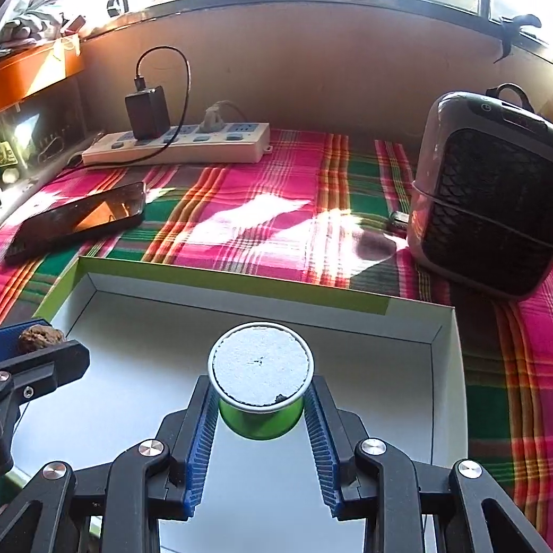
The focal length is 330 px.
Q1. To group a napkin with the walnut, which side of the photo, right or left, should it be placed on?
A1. left

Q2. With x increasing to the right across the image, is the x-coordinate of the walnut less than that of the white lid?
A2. yes

